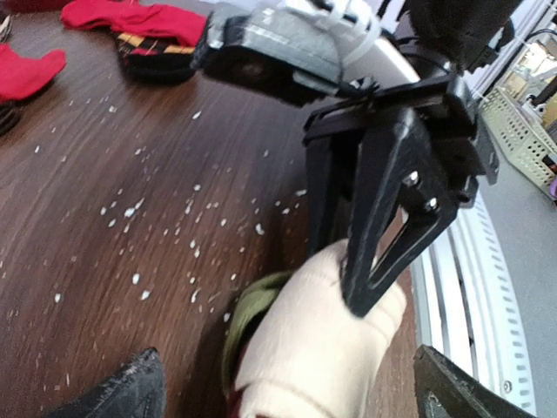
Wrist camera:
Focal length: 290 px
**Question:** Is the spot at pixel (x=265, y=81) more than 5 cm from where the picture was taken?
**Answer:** Yep.

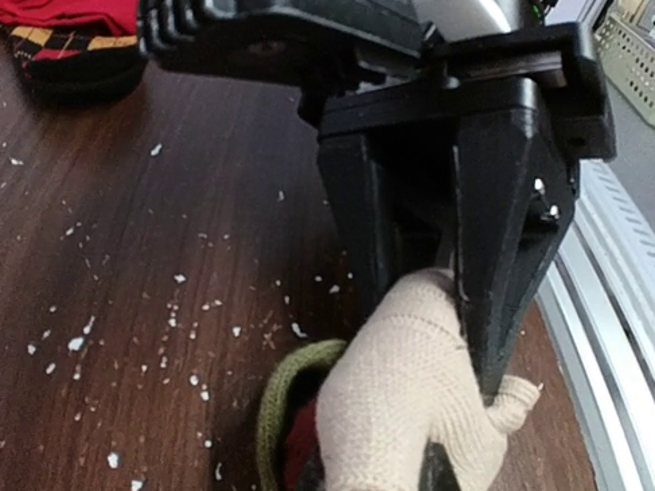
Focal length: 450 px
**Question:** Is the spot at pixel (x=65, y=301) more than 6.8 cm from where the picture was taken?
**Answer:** Yep.

